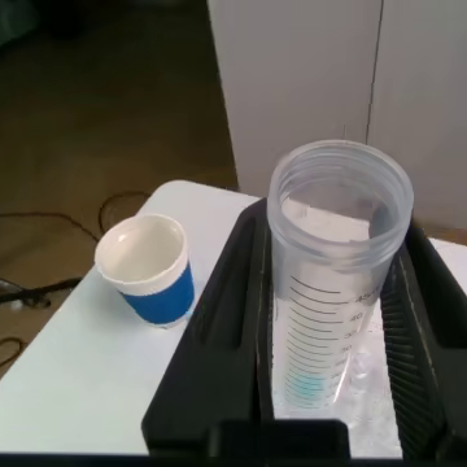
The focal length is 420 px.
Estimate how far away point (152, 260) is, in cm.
37.2
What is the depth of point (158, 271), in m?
0.370
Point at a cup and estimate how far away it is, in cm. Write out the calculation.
Location: (147, 266)
Endpoints: (135, 217), (152, 323)
Span in the image = √((152 - 135)² + (323 - 217)²) = 107 px
Real span ≈ 10.0 cm
Distance = focal length × real span / span in the image = 420 × 10.0 / 107 = 39.3 cm
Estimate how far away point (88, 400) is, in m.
0.367
